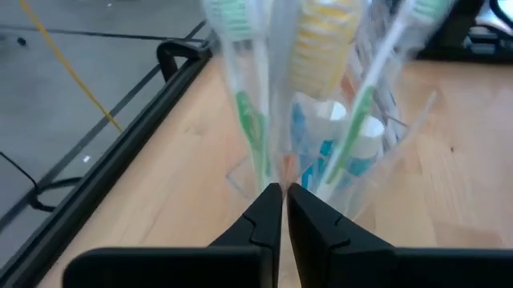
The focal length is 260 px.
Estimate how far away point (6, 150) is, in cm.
156.5
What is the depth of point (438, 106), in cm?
31.8
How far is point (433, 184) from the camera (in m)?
0.24
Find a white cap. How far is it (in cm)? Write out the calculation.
Pixel: (367, 146)
Edge pixels: (362, 157), (379, 120)
Apparent size = √((379 − 362)² + (157 − 120)²) = 41 px
True size ≈ 2.6 cm
Depth = focal length × true size / apparent size = 260 × 2.6 / 41 = 16.5 cm
